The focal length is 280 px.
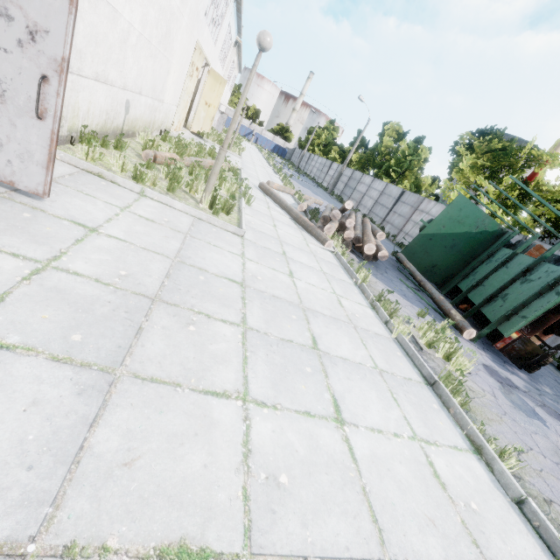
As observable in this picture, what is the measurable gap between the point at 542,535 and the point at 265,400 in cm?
293

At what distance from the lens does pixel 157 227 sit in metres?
4.38

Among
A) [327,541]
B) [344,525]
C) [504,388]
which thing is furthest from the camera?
[504,388]

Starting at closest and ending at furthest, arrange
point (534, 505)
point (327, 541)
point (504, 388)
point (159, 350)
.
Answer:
point (327, 541), point (159, 350), point (534, 505), point (504, 388)

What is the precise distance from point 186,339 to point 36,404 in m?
1.17

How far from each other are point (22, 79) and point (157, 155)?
4666 mm

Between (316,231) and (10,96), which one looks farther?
(316,231)

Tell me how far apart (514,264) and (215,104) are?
19.9 m

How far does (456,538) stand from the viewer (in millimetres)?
2217

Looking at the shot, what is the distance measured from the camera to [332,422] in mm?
2648

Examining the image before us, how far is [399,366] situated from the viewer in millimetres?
4273

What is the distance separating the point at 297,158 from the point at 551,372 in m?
62.0

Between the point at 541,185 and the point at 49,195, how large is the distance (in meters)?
24.0

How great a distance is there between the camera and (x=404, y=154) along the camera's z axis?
90.6 feet

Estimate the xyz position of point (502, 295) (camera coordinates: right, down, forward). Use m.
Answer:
(6.38, 0.44, 8.02)

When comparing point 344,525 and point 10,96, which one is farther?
point 10,96

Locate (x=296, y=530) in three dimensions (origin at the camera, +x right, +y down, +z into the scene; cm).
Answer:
(10, 155, 173)

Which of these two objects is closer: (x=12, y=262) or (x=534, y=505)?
(x=12, y=262)

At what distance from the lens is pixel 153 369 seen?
2219 millimetres

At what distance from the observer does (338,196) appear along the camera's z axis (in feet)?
109

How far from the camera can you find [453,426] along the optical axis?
3566mm

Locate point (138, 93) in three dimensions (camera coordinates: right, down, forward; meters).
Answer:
(-4.10, -5.43, 8.13)

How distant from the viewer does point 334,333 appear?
417 centimetres
